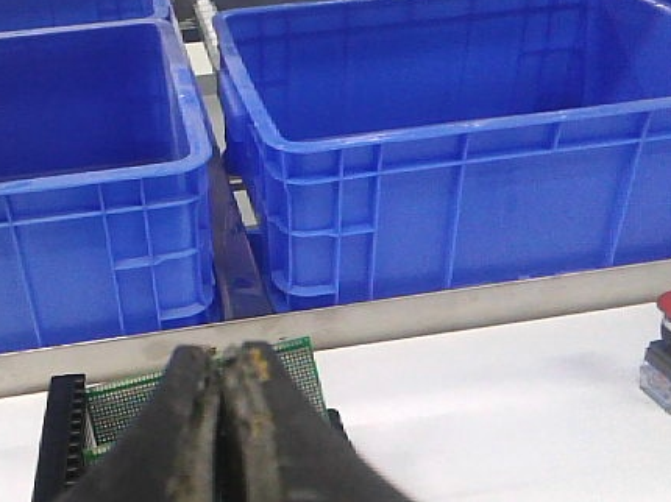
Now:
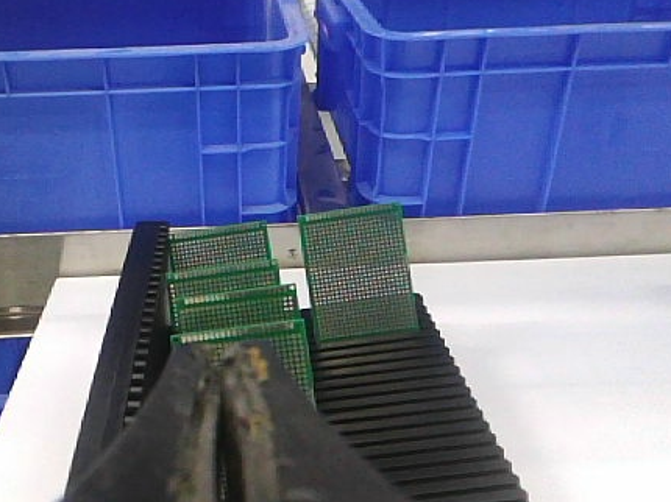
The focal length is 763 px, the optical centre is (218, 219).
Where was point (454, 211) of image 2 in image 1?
[366, 296]
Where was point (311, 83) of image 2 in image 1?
[221, 146]
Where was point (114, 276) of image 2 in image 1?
[38, 395]
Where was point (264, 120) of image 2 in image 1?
[174, 233]
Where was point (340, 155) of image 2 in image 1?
[255, 228]
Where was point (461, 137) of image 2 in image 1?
[365, 231]
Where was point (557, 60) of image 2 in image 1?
[449, 154]
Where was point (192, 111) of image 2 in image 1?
[101, 233]
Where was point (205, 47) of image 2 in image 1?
[107, 172]
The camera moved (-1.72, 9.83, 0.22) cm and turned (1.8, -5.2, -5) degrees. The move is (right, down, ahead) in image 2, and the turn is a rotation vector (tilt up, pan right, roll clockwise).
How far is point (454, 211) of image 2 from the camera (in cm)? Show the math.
In image 1: (366, 296)
Lens distortion: small
With the camera's turn undone = (366, 296) rotated by (-1.8, 5.2, 5) degrees = (431, 338)
Parallax in y = 338 − 211 = 127 px
Pixels from centre = 338 − 219 = 119 px
Depth = (focal length × move down − pixels from centre × move ahead) / parallax = (763 × 9.83 − 119 × 0.22) / 127 = (7500.29 − 26.18) / 127 = 7474.11 / 127 = 58.9 cm
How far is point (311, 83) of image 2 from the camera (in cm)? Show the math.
In image 1: (221, 146)
Lens distortion: small
With the camera's turn undone = (221, 146) rotated by (-1.8, 5.2, 5) degrees = (296, 173)
Parallax in y = 173 − 83 = 90 px
Pixels from centre = 173 − 219 = -46 px
Depth = (focal length × move down − pixels from centre × move ahead) / parallax = (763 × 9.83 − (-46) × 0.22) / 90 = (7500.29 − (-10.12)) / 90 = 7510.41 / 90 = 83.4 cm
